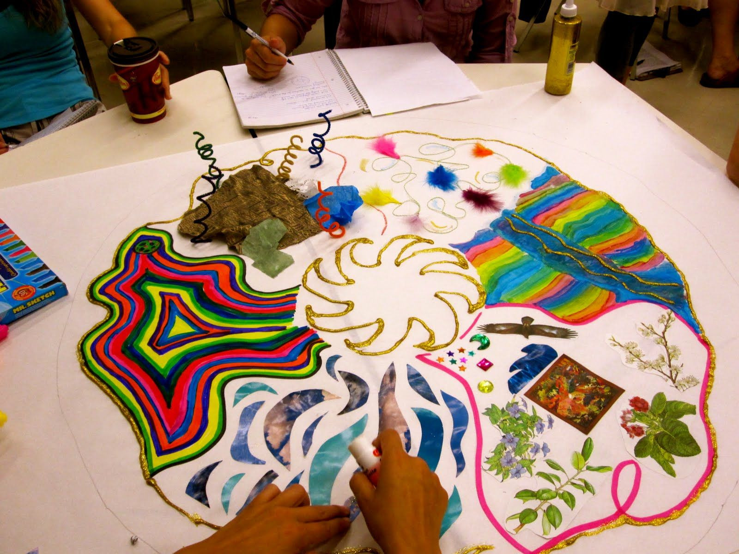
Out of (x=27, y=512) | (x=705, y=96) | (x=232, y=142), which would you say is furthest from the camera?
(x=705, y=96)

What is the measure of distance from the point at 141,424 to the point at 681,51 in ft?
9.95

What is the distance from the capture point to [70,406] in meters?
0.79

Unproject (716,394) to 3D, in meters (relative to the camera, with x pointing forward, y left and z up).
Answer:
(0.77, -0.47, -0.16)

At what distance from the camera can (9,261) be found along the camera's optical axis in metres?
0.94

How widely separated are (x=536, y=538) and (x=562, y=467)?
96mm

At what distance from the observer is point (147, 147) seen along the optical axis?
121cm

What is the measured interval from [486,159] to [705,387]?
0.59m

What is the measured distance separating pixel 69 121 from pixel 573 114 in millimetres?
1168

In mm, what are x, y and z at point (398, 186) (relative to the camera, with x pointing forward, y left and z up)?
(1113, -56, 177)

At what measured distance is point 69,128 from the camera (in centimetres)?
125

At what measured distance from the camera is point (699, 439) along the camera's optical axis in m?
0.73

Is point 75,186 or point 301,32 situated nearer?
point 75,186

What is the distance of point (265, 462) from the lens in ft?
2.41

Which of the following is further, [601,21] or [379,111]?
[601,21]

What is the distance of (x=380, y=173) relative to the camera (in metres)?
1.14

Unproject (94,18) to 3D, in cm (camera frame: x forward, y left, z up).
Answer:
(145, 70, 66)

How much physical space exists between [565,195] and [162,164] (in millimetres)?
798

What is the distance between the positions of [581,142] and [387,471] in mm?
845

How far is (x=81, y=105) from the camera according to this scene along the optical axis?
1.42 meters

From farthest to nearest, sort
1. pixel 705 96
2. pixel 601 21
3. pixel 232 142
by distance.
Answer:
pixel 601 21 → pixel 705 96 → pixel 232 142

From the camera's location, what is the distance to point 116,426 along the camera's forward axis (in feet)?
2.52

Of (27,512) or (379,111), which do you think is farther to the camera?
(379,111)
